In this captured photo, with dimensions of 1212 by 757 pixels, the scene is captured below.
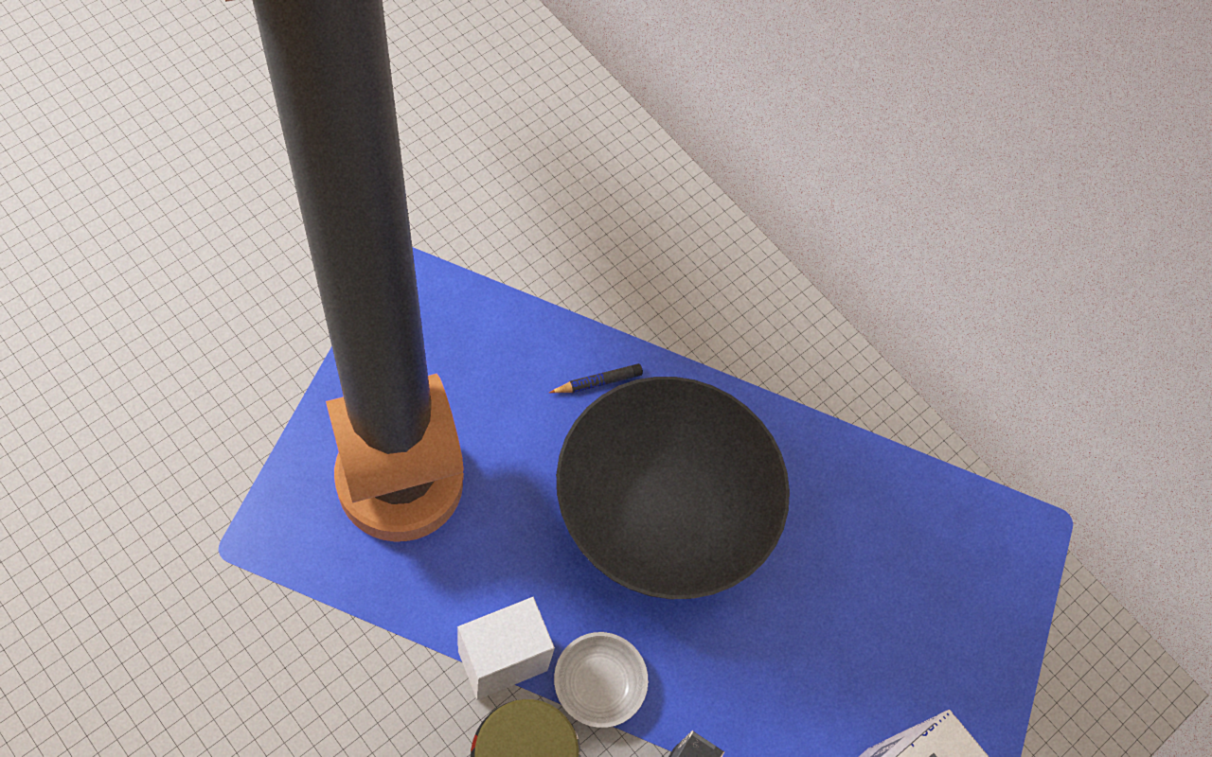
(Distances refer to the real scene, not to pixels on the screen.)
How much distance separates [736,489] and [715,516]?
1.18 inches

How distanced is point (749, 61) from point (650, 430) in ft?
4.239

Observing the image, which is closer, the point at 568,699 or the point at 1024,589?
the point at 568,699

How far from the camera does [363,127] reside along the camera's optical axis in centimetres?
64.9

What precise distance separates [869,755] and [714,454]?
0.938 ft

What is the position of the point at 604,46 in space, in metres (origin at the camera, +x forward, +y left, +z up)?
(2.166, 0.003, 0.596)

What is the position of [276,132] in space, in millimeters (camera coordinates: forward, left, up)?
(1196, 326, 244)

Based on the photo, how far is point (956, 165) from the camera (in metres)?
2.139

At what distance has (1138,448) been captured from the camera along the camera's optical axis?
193.7 centimetres

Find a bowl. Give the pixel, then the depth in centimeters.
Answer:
[672, 487], 107.7 centimeters

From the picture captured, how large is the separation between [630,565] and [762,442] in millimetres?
156

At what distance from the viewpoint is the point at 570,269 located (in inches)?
45.93

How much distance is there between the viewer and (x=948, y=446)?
3.707 ft

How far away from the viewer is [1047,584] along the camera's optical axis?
1081 millimetres

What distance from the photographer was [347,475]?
915 mm

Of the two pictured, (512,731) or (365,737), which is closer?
(512,731)

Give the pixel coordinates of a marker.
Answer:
(600,379)

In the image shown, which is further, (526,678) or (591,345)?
(591,345)

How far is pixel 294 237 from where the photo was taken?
114.8cm
